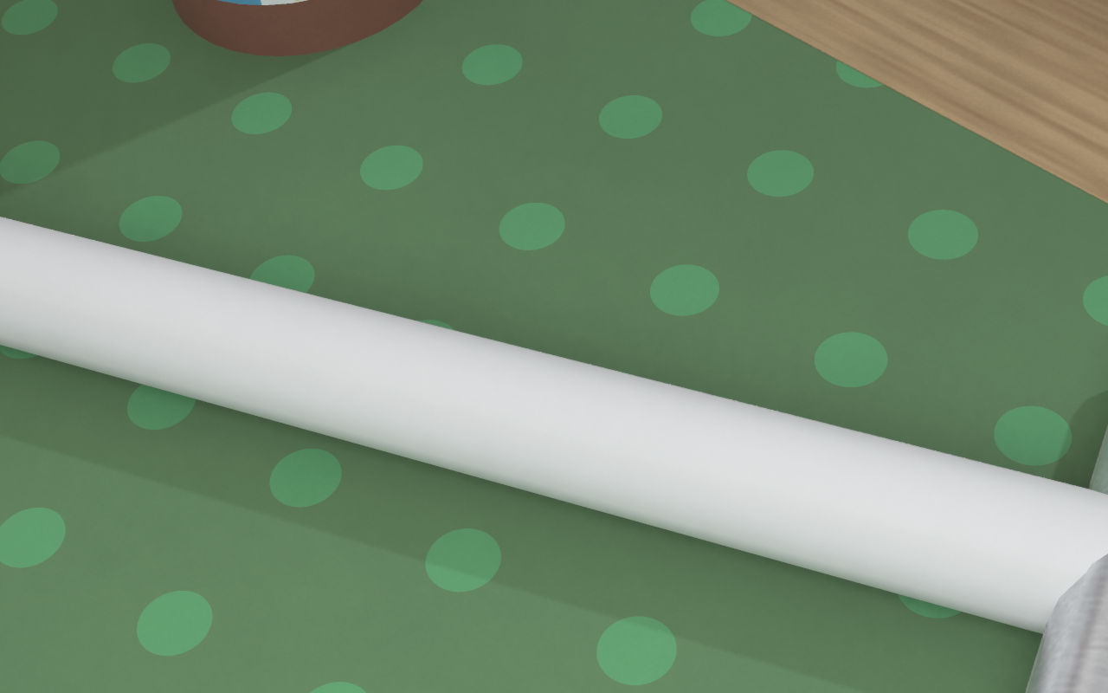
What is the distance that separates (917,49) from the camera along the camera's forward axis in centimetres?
42.3

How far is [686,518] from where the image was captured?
1.089 feet

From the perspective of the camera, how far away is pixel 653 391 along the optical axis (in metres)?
0.337

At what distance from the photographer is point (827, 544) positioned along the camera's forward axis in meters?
0.322

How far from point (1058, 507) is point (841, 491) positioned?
3.4cm

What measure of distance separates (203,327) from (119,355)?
0.066ft

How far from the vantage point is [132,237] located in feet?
1.358

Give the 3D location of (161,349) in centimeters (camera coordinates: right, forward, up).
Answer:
(-7.3, 36.5, -0.1)

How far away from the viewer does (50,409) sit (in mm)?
385

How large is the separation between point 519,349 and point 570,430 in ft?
0.070

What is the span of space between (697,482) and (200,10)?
7.35 inches

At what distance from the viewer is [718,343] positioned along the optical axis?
376 mm

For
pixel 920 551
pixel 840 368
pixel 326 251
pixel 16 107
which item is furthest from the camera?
pixel 16 107

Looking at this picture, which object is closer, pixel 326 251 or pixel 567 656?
pixel 567 656

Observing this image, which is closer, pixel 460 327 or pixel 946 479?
pixel 946 479

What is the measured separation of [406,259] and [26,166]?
0.312 ft

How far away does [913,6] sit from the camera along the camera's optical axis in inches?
17.03

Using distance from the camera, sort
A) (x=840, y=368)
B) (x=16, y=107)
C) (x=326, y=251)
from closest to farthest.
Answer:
(x=840, y=368), (x=326, y=251), (x=16, y=107)

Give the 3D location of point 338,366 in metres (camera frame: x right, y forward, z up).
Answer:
(-0.039, 0.351, -0.004)

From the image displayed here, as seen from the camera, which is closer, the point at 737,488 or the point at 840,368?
the point at 737,488

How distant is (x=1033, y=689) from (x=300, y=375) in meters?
0.140

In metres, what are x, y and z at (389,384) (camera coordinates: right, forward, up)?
(-0.029, 0.348, -0.007)

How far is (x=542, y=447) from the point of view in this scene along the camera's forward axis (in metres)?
0.338
